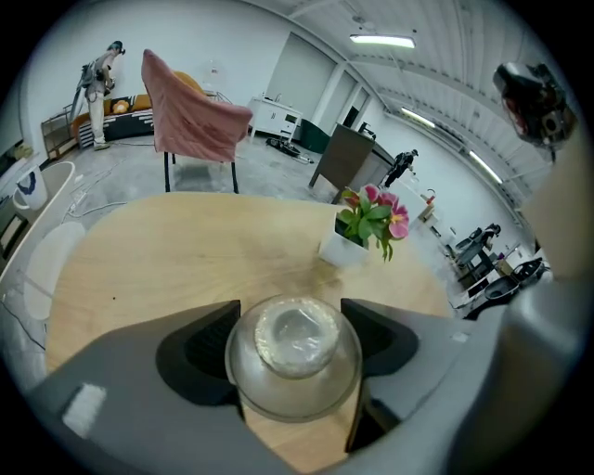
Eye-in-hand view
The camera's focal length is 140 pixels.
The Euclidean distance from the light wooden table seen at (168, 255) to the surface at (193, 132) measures 85.7 centimeters.
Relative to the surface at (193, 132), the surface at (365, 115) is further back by 318.5 centimeters.
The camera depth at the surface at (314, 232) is 29.2 centimeters.
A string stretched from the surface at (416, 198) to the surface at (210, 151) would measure 290.6 centimeters.
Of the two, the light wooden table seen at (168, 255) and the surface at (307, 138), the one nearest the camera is the light wooden table seen at (168, 255).
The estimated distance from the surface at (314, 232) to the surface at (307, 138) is 399.9 centimeters.
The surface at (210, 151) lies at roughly 73.9 centimeters from the camera.
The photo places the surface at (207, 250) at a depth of 17.6 centimeters.
